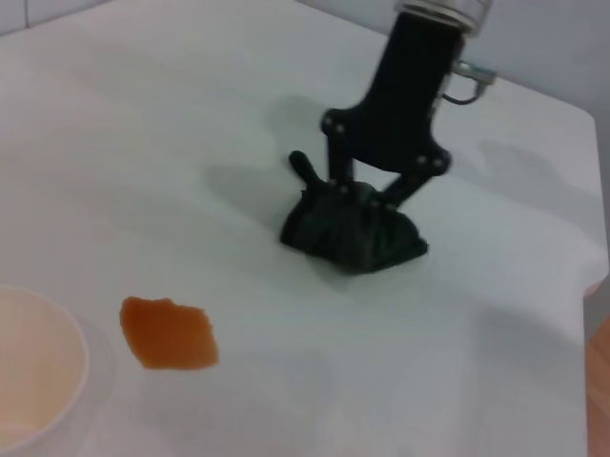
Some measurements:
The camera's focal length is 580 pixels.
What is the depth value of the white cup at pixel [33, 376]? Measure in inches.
9.6
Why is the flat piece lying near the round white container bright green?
It isn't green; the flat piece near the white container is orange.
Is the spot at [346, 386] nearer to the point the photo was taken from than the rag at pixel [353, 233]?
Yes
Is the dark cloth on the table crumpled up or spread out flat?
The dark cloth is crumpled up.
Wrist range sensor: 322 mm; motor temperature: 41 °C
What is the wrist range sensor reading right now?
The wrist range sensor reads 322 mm.
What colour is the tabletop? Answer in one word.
White
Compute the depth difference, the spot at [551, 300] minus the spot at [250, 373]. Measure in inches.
4.9
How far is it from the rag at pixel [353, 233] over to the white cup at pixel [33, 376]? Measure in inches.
9.0
